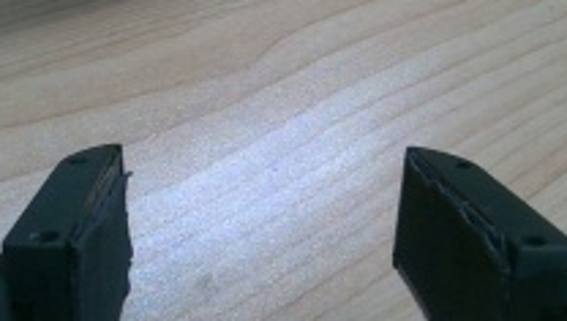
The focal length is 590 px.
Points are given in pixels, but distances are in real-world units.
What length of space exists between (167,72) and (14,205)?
0.173 feet

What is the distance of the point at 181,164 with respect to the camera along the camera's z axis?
0.143 meters

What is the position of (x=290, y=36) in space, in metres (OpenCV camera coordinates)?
(0.001, -0.035, 0.174)

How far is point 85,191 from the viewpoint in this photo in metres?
0.087

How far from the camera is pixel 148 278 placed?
127 millimetres

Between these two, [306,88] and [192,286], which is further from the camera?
[306,88]

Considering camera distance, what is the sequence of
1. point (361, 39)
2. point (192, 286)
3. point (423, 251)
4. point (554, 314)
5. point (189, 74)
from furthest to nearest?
point (361, 39), point (189, 74), point (192, 286), point (423, 251), point (554, 314)

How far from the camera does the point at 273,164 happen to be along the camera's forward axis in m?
0.152

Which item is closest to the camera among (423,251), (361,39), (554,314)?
(554,314)

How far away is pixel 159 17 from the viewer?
16.2 cm

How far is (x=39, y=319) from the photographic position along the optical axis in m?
0.074

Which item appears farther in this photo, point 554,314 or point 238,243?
point 238,243

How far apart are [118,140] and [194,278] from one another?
0.039 m

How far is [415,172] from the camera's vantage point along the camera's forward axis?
10.2cm

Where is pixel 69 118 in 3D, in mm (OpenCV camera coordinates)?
(-52, -10, 139)

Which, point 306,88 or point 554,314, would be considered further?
point 306,88

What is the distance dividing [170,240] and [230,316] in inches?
0.87

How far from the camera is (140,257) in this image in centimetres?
12.9

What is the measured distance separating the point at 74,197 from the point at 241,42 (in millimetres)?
93

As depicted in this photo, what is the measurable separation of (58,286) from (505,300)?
0.057 meters

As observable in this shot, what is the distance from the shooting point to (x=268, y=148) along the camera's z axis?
15.4 cm

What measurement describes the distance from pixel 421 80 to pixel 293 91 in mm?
42

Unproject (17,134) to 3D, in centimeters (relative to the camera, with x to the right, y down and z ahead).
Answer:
(-6.2, -0.6, 13.3)
